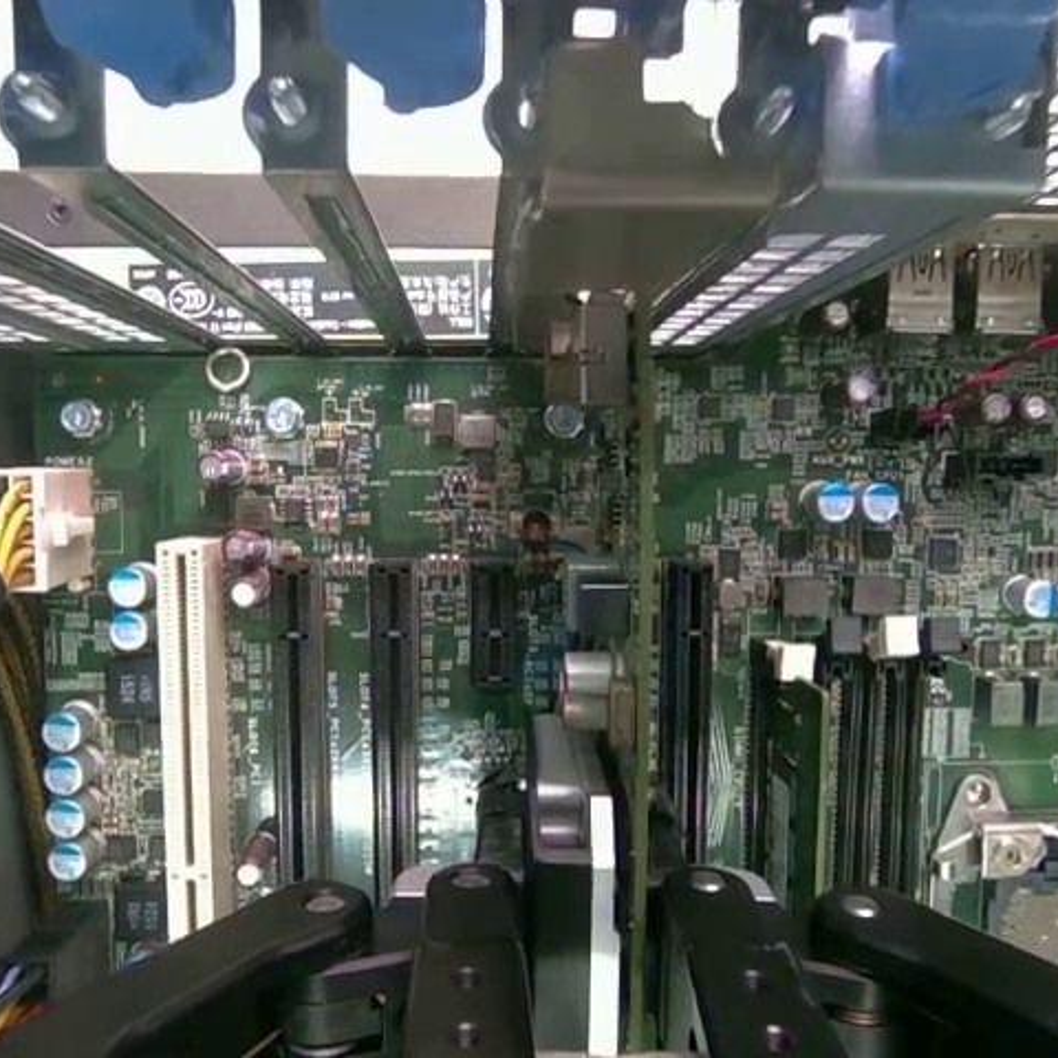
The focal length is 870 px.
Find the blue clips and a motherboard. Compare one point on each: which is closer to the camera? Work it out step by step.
Blue clips: at (411, 47), depth ≈ 6.4 cm
Motherboard: at (915, 640), depth ≈ 17.1 cm
Depths: 6.4 < 17.1
Closer: blue clips
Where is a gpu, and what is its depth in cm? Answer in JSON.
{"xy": [576, 728], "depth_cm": 14.0}
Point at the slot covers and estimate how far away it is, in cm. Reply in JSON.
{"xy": [322, 223], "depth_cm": 8.9}
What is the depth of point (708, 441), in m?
0.18
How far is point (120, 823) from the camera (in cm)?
18.4
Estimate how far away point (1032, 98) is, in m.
0.07
